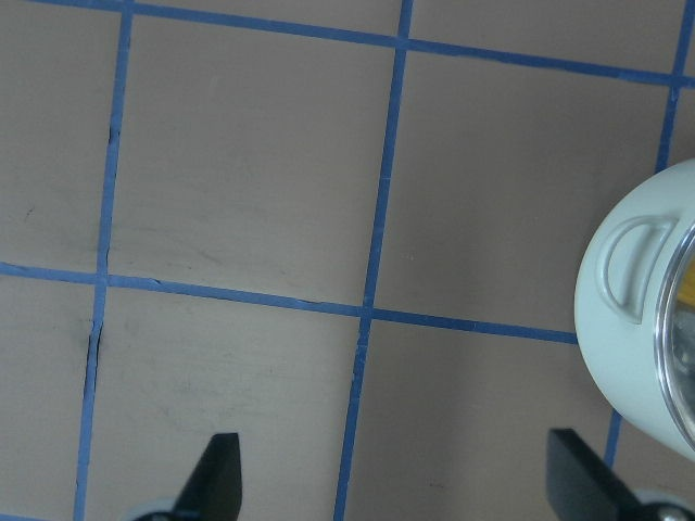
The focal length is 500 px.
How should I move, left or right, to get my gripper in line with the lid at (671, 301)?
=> right
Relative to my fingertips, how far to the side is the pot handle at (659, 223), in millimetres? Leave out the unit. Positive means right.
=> 198
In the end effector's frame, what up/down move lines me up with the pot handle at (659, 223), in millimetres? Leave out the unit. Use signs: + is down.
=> -65
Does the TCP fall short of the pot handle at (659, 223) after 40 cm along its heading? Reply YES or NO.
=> NO
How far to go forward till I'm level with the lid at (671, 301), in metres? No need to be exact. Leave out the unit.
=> 0.17
